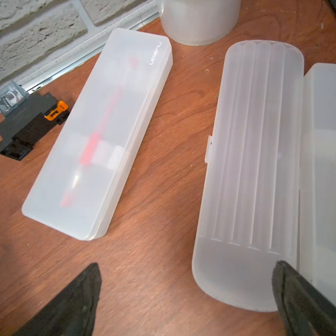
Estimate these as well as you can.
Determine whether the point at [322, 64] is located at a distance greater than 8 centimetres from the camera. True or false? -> True
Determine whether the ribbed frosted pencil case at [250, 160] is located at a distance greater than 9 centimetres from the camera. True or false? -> True
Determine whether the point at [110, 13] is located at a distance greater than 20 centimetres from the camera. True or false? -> True
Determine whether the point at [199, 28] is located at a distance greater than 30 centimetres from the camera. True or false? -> False
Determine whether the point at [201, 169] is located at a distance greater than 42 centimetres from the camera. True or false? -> False
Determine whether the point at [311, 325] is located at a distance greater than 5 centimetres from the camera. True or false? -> True
